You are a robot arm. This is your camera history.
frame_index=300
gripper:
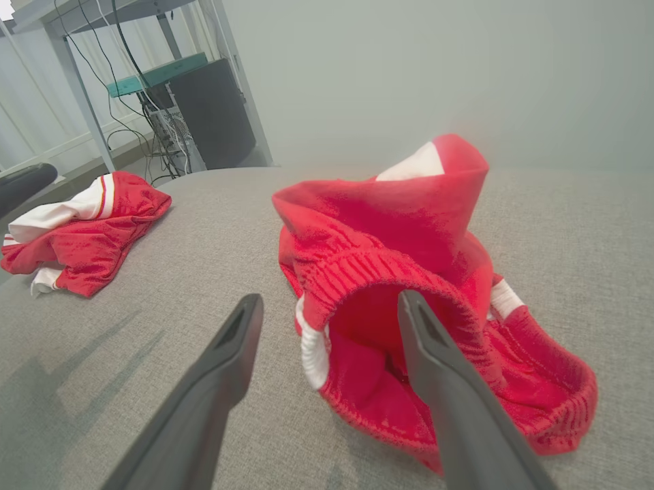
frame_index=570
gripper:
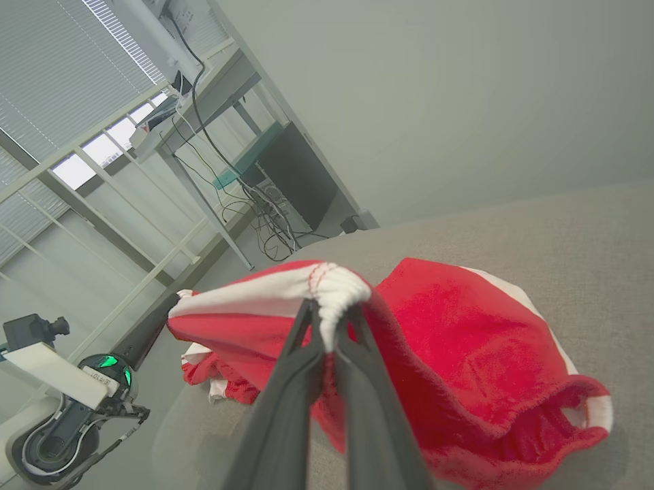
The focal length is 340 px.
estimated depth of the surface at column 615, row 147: 54.7 cm
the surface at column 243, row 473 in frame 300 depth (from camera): 16.4 cm
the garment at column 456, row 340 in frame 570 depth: 26.4 cm
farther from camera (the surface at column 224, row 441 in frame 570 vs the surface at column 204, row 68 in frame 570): The surface at column 204, row 68 in frame 570
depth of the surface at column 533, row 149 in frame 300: 60.7 cm
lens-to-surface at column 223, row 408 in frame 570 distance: 44.0 cm
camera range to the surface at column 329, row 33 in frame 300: 67.6 cm
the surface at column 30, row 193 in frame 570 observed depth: 181.0 cm
